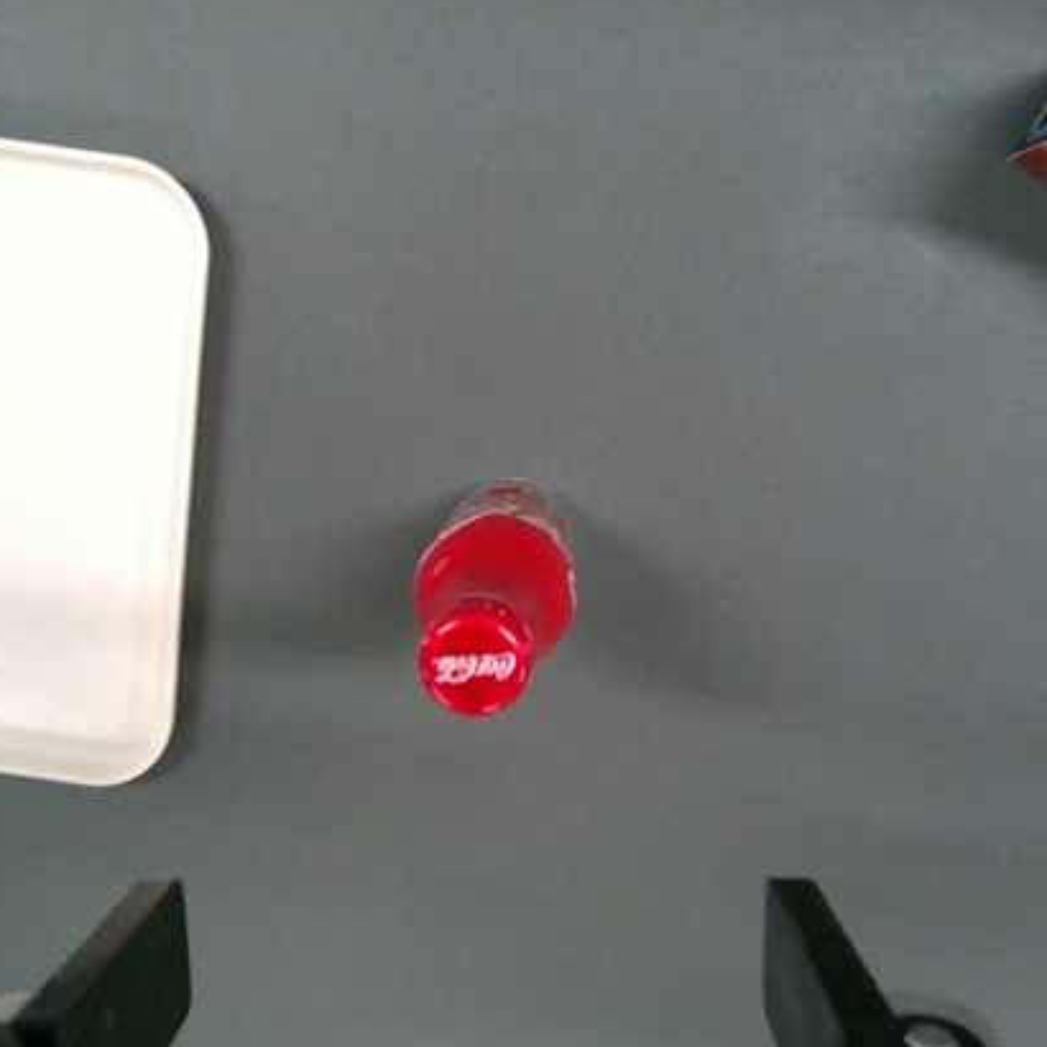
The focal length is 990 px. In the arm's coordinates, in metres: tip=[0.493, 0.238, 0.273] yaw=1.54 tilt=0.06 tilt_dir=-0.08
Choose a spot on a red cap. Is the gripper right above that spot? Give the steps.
Red cap: at (476, 665)
Where the gripper would land: (492, 700)
Error right in the picture ~ -0.003 m
Error up in the picture ~ 0.010 m
Picture right, in the arm's axes = (cos(yaw), sin(yaw)) = (cos(1.54), sin(1.54)) = (0.031, 1.000)
Picture up, in the arm's axes = (-sin(yaw), cos(yaw)) = (-1.000, 0.031)
Move = error right * picture right + error up * picture up = -0.003 * (0.031, 1.000) + 0.010 * (-1.000, 0.031) = (-0.010, -0.003) m
Goal = tip + move = (0.493, 0.238) + (-0.010, -0.003) = (0.483, 0.235) m
Distance to move = sqrt((-0.010)**2 + (-0.003)**2) = 0.010 m
Lined up (within 0.02 m)? 0.010 < 0.02, so yes
